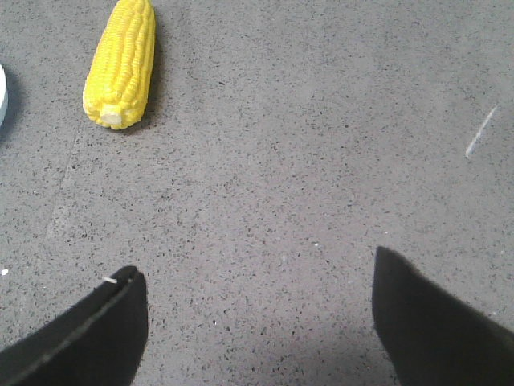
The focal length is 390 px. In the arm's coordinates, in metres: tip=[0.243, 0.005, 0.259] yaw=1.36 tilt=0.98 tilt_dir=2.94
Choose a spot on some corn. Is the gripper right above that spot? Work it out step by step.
Corn: at (115, 96)
Spot straight below the gripper: (271, 384)
Offset right in the image ≈ -0.116 m
Offset up in the image ≈ 0.198 m
Image right, in the arm's axes = (cos(yaw), sin(yaw)) = (cos(1.36), sin(1.36)) = (0.209, 0.978)
Image up, in the arm's axes = (-sin(yaw), cos(yaw)) = (-0.978, 0.209)
Move = offset right × image right + offset up × image up = -0.116 × (0.209, 0.978) + 0.198 × (-0.978, 0.209) = (-0.218, -0.072) m
Target = tip + move = (0.243, 0.005) + (-0.218, -0.072) = (0.025, -0.067) m
Length of the move = √((-0.218)² + (-0.072)²) = 0.230 m
Lined up (within 0.02 m)? 0.230 ≥ 0.02, so no
